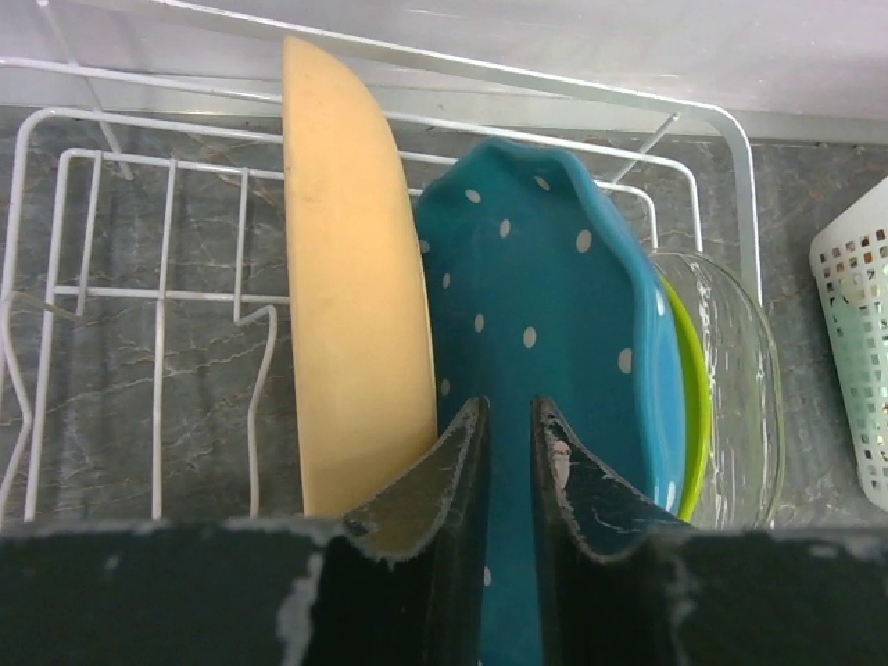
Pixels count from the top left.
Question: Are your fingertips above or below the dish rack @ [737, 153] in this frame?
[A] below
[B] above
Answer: A

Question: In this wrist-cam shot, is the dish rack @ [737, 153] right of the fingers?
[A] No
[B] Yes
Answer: B

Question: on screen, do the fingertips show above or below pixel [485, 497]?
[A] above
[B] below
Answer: A

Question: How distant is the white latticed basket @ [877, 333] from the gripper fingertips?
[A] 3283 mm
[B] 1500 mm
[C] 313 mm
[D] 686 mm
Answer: C

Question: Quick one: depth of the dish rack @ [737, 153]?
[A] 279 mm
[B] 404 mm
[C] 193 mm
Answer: A

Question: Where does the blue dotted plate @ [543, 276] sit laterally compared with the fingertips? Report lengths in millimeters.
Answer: 11 mm right

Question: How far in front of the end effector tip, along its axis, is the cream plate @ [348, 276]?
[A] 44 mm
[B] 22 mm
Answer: B

